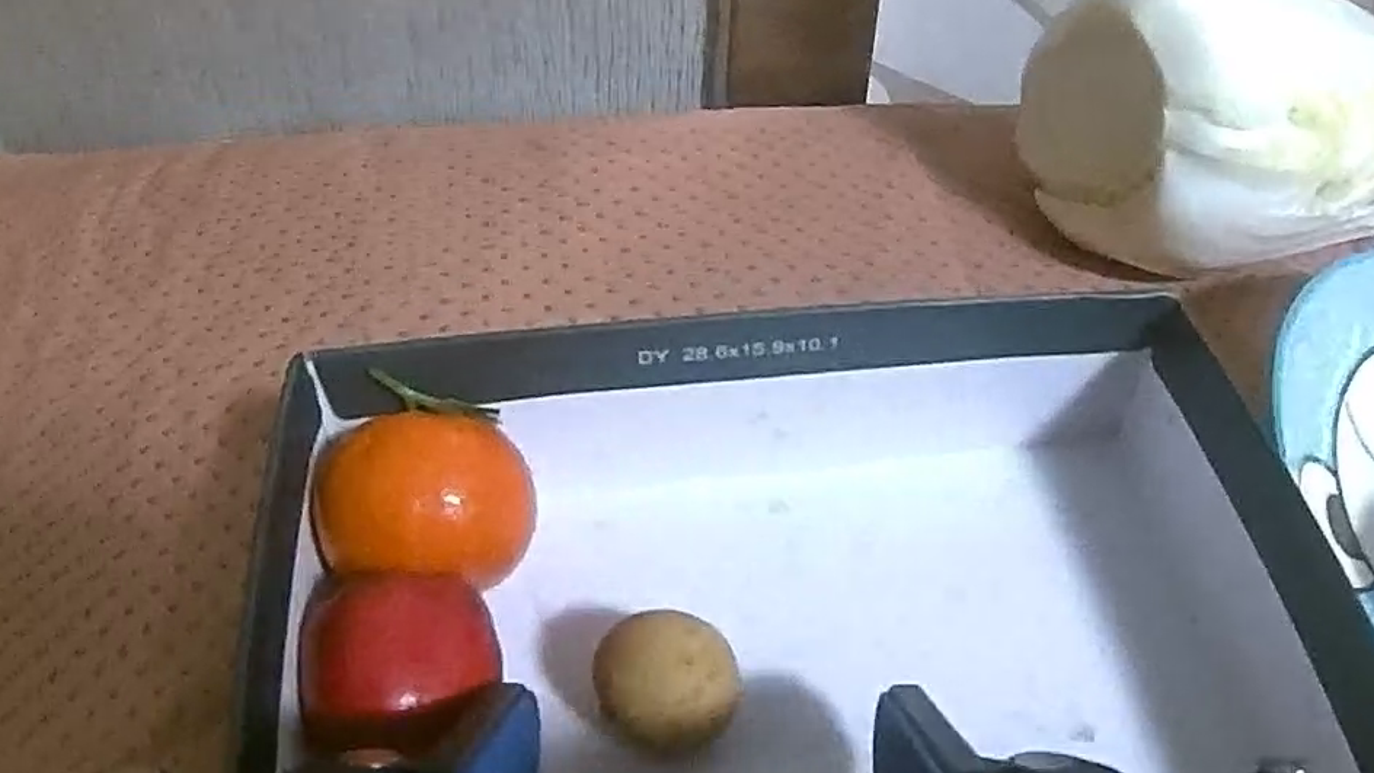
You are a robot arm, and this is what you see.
Where the box located at (1236, 476) is the reference, is the small brown fruit located at (668, 680) right or left of it in the photo?
Answer: Left.
If the gripper fingers can only open to 0.4 in, is the small brown fruit located at (668, 680) narrow enough to fit between them? (yes/no)
Answer: No.
On the screen, which way vertically is the small brown fruit located at (668, 680) from the box located at (1236, 476)? Up or down?
Answer: Down.
